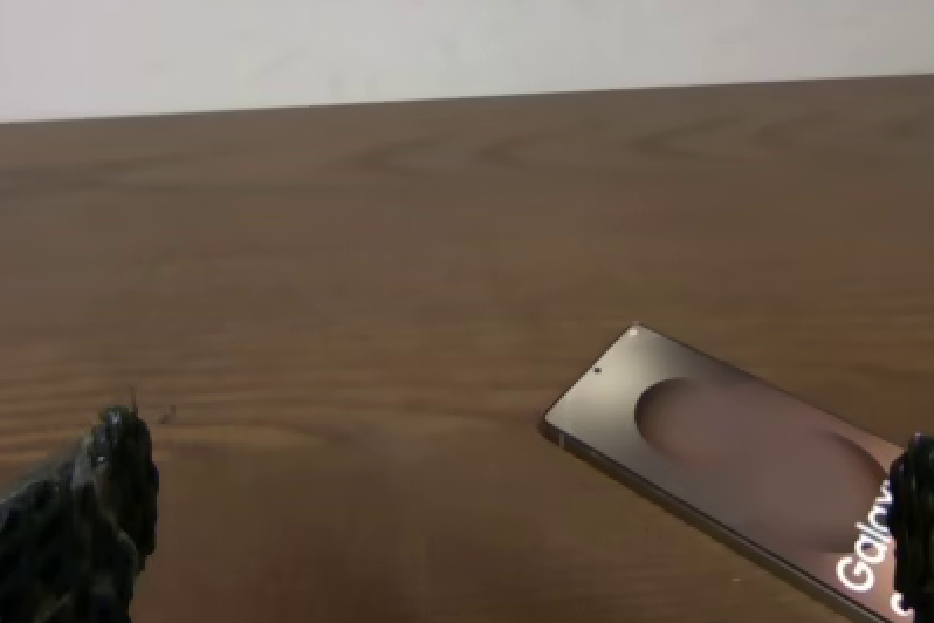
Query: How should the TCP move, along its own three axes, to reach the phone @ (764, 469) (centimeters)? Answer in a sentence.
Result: The hand-frame displacement from the fingertips to the phone @ (764, 469) is 8.6 cm right, 14.5 cm down and 14.6 cm forward.
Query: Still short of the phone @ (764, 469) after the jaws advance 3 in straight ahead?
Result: yes
